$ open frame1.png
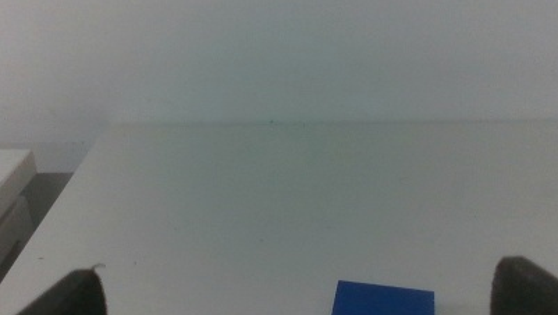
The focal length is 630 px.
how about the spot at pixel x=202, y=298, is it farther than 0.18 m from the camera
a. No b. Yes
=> b. Yes
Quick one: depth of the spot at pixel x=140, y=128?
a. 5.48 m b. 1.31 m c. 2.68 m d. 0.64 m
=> d. 0.64 m
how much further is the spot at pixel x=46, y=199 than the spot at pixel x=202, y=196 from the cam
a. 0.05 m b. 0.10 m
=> b. 0.10 m
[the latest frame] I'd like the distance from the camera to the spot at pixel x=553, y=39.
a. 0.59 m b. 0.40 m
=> a. 0.59 m
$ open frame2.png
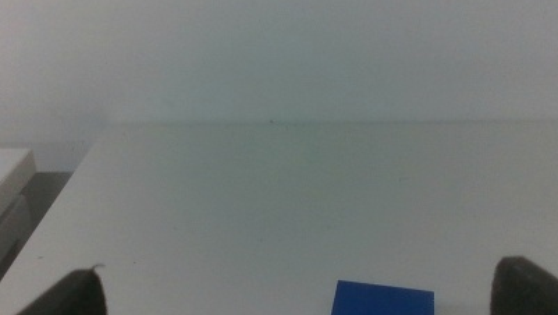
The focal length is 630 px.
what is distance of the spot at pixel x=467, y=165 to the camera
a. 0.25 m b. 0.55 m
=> b. 0.55 m
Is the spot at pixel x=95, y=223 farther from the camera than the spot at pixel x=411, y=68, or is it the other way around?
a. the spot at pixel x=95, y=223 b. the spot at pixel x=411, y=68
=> b. the spot at pixel x=411, y=68
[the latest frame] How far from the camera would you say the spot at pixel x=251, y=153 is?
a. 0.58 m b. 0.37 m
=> a. 0.58 m
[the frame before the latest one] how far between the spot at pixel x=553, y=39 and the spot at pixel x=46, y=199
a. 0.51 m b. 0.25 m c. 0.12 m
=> a. 0.51 m
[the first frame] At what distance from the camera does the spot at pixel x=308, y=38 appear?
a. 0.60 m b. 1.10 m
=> a. 0.60 m
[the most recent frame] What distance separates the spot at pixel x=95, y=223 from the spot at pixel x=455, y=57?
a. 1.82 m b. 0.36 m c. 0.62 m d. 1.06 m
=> b. 0.36 m
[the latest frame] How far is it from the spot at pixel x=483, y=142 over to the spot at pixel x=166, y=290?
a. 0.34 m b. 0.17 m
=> a. 0.34 m
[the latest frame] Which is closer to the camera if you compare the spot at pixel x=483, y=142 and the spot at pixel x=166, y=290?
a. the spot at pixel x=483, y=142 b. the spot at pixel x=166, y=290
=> b. the spot at pixel x=166, y=290
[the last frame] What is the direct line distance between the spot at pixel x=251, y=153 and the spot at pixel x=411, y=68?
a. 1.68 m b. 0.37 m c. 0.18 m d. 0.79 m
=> c. 0.18 m
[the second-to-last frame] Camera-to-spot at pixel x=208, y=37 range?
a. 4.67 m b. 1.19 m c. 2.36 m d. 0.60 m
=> d. 0.60 m
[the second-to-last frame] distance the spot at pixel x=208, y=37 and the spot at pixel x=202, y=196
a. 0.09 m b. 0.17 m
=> b. 0.17 m
